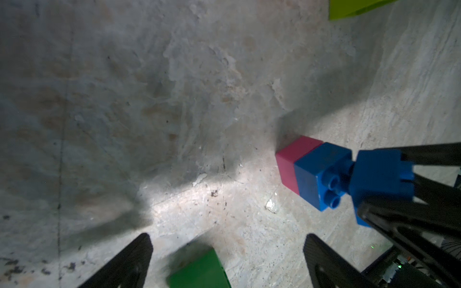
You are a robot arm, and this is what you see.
Question: How far is the blue brick seen at (317, 171) beyond where the jaws currently end, along the gripper axis, in cm? No need to be exact.
Answer: 3

Question: How far is the pink brick seen at (292, 159) beyond where the jaws currently end, along the gripper axis, in cm? No need to be exact.
Answer: 4

Question: Is the blue brick seen at (317, 171) found on the right side of the jaws from the camera's view? Reply YES or NO.
Answer: YES

Question: Determine the displacement, expressed in the gripper frame, that brings the fingertips to the held brick seen at (379, 175). Use cm. No need to be exact. Count right and up and forward as positive.
Answer: 9, 3, 2

Question: How far off is the green brick seen at (199, 270) from the fingertips in each gripper direction, in cm? No need to be exact. Count right and up and forward as positive.
Answer: -2, -5, 1

